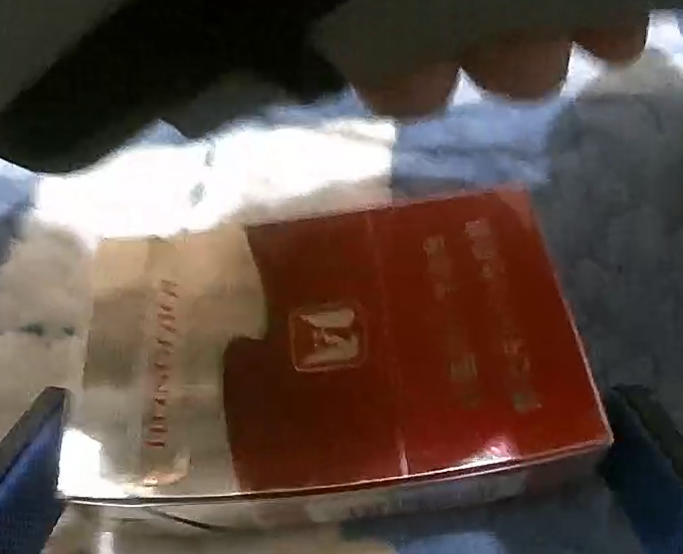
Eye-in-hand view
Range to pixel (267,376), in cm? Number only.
11.3
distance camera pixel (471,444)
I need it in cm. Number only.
10.2
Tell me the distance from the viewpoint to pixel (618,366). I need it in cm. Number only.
13.2
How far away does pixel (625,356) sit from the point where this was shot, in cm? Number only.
13.3
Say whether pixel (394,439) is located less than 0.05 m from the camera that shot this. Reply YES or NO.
NO
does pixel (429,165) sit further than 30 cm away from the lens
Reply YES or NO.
NO
